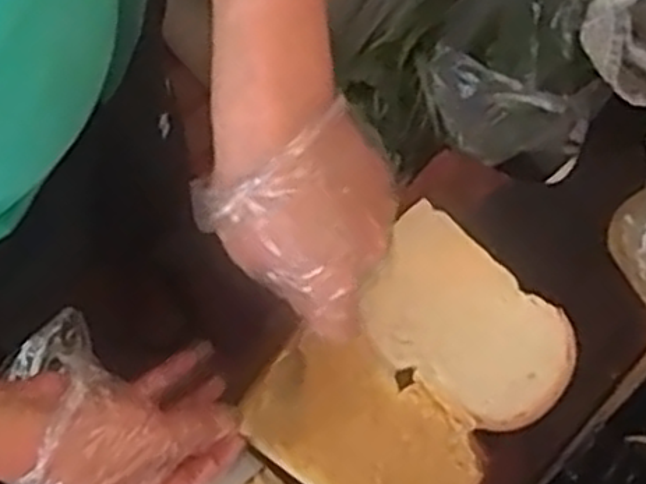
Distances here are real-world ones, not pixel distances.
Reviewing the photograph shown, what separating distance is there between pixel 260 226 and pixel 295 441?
16.2cm

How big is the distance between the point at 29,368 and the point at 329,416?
173 mm

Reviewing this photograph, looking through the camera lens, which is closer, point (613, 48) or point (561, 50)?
point (613, 48)

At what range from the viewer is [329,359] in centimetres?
55.7

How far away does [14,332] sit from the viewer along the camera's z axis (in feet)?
1.84

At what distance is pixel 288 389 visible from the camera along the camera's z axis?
1.726 feet

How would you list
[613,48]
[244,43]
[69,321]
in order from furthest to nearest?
[613,48]
[69,321]
[244,43]

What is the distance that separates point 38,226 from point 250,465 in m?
0.20

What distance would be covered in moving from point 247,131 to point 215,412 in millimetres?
195

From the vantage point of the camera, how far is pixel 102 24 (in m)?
0.41

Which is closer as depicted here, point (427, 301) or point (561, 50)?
point (427, 301)

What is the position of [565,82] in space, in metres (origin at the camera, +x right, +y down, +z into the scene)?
(0.171, -0.112, 0.660)

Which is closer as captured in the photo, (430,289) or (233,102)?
(233,102)

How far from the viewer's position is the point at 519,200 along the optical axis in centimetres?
59.3

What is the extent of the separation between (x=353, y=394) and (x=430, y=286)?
0.08 m

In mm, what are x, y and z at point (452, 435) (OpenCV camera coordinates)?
(75, 113, 547)

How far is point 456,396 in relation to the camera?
0.55 meters

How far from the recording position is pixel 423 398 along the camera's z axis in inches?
21.82

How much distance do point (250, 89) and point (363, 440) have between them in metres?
0.23

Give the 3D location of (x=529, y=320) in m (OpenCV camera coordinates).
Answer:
(0.122, 0.046, 0.556)

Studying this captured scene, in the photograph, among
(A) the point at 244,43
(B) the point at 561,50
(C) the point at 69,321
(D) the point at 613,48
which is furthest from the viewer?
(B) the point at 561,50

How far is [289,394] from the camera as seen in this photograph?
1.730 ft

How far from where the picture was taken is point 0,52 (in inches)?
13.12
